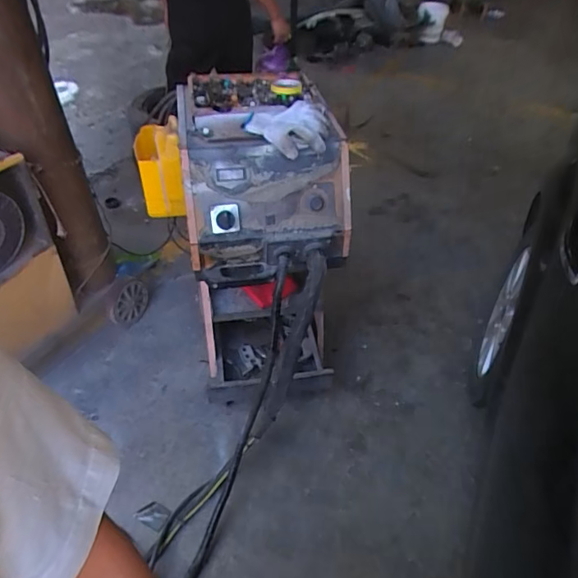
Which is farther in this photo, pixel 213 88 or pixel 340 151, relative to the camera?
pixel 213 88

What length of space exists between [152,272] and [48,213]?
0.635 m

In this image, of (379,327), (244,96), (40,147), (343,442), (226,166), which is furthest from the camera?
(379,327)

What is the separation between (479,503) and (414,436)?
252mm

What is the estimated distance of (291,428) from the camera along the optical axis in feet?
4.848

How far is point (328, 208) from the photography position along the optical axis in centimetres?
108.3

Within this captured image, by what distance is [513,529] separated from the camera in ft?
4.032

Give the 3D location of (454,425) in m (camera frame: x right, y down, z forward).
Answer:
(0.503, 0.416, 1.443)

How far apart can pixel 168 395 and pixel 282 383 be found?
1.589 feet

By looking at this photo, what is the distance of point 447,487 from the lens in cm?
135.4

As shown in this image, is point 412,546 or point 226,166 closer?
point 226,166

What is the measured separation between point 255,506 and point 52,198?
41.74 inches

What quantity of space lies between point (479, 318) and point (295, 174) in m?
1.059

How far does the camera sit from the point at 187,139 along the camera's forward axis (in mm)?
1042

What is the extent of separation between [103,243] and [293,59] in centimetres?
137.6

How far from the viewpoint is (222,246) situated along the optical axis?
107.1 centimetres

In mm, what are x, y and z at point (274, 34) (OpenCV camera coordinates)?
(-60, -1065, 1989)

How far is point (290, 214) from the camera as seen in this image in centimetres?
107.9

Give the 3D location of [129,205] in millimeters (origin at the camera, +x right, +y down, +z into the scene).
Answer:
(-748, -390, 2221)

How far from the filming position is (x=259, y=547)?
1252 millimetres

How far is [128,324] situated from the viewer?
1711 mm

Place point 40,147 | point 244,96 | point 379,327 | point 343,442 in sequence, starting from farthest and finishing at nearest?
1. point 379,327
2. point 343,442
3. point 40,147
4. point 244,96

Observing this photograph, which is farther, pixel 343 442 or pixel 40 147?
pixel 343 442
